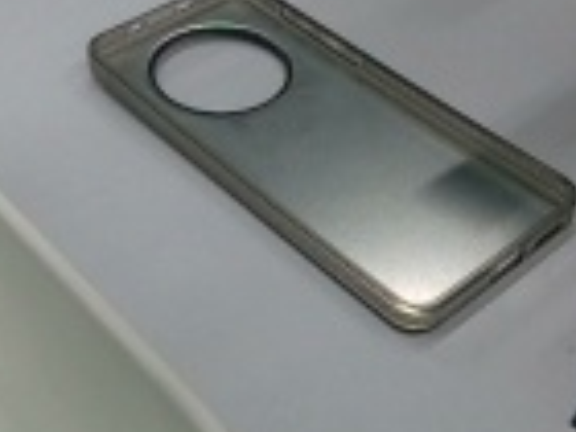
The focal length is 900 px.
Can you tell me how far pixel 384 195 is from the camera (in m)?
0.294

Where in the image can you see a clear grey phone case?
(331,146)

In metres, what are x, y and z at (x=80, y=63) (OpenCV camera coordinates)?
(-0.081, -0.059, 0.338)

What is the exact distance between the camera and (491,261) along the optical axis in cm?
27.6

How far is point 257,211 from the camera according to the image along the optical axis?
0.930 ft

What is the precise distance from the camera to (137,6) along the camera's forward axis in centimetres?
36.9

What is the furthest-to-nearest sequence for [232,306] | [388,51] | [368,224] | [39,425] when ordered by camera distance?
[388,51] > [368,224] > [232,306] > [39,425]

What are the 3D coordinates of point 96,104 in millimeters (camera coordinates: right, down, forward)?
(-70, -41, 320)

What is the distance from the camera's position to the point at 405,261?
27.4cm

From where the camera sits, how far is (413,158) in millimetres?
308

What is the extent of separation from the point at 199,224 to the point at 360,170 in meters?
0.058

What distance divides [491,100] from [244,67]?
9.1cm

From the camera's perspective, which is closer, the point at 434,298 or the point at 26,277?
the point at 26,277

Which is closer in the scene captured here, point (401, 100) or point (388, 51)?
point (401, 100)

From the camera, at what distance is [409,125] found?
0.320 m

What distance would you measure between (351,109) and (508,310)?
0.098 meters

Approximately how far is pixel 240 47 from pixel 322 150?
68 millimetres

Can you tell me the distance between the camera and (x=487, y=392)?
0.243m
